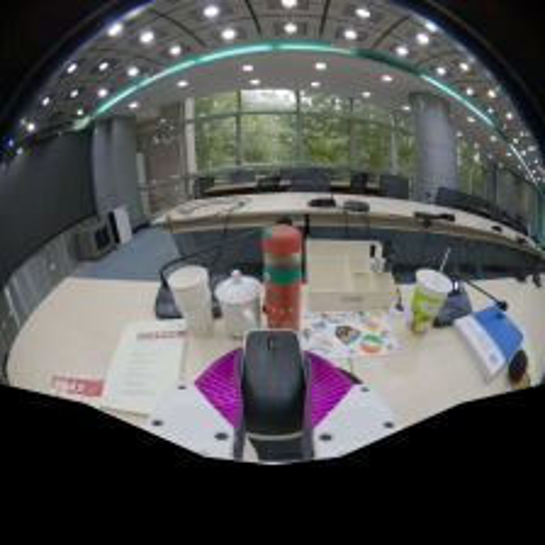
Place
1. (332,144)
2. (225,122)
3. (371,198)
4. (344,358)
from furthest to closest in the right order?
1. (332,144)
2. (225,122)
3. (371,198)
4. (344,358)

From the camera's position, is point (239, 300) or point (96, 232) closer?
point (239, 300)

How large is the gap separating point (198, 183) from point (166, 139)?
5.377 ft

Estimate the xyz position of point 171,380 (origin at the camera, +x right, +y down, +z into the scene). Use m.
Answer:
(-0.183, 0.196, 0.315)

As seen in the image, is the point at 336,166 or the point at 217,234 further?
the point at 336,166

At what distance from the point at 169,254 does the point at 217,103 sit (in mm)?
3804

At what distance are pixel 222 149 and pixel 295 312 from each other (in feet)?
16.648

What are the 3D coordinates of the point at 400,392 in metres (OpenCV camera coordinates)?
(0.223, 0.212, 0.275)

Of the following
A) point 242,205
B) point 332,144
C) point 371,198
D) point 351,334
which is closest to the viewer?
point 351,334

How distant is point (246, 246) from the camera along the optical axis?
1.874m

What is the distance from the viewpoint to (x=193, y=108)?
3698 millimetres

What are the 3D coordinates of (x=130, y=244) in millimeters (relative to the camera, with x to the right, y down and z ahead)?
(-2876, -552, 3568)

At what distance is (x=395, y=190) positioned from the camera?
8.398 ft

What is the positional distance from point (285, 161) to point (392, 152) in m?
2.921

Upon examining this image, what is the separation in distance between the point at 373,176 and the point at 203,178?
13.327ft

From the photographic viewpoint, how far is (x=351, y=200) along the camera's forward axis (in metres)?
1.518

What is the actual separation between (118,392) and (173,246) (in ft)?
10.625

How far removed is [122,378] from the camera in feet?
0.982

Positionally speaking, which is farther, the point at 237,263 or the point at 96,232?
the point at 96,232

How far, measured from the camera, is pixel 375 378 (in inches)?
12.43

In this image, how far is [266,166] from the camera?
4.575 meters

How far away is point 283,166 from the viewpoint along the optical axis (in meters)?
4.606

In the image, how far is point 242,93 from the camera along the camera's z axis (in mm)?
3617
